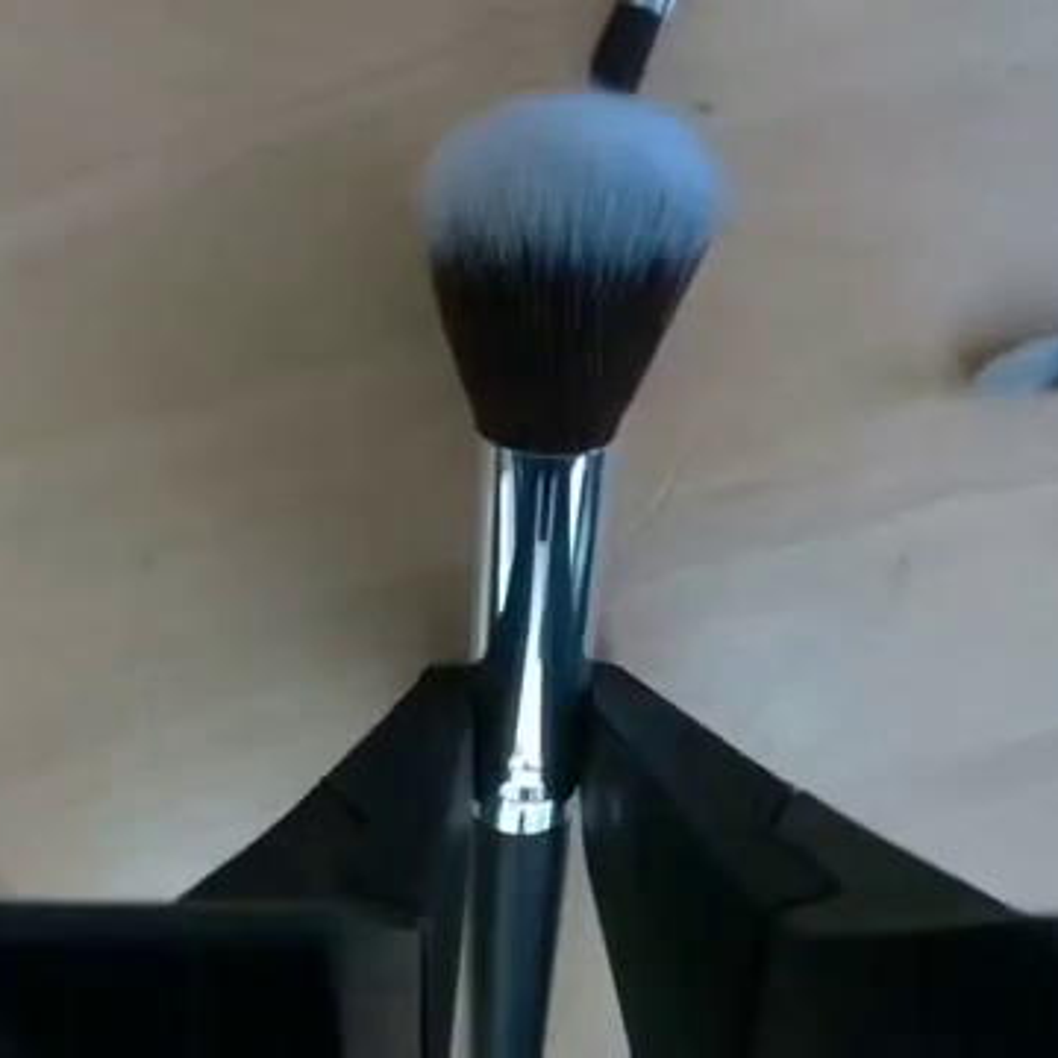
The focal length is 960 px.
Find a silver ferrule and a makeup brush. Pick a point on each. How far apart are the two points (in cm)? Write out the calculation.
Silver ferrule: at (548, 489), depth ≈ 8.5 cm
Makeup brush: at (574, 180), depth ≈ 7.5 cm
Difference across the image ≈ 2.4 cm
Depth difference = 8.5 - 7.5 = 1.0 cm
Straight-line distance = √(difference across the image² + depth difference²) = √(2.4² + 1.0²) = 2.6 cm
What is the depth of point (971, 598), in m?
0.093
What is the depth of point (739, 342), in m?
0.080
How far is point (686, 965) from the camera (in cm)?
6.2
